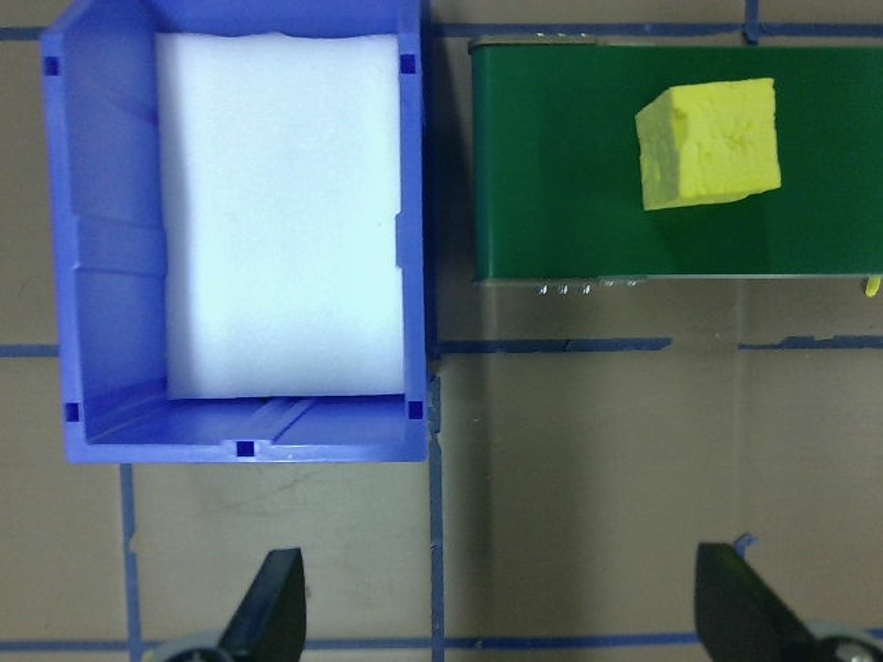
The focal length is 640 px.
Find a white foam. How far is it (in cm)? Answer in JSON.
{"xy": [284, 213], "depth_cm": 43.3}
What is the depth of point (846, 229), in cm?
38.2
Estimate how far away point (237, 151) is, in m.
0.428
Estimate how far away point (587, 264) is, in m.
0.386
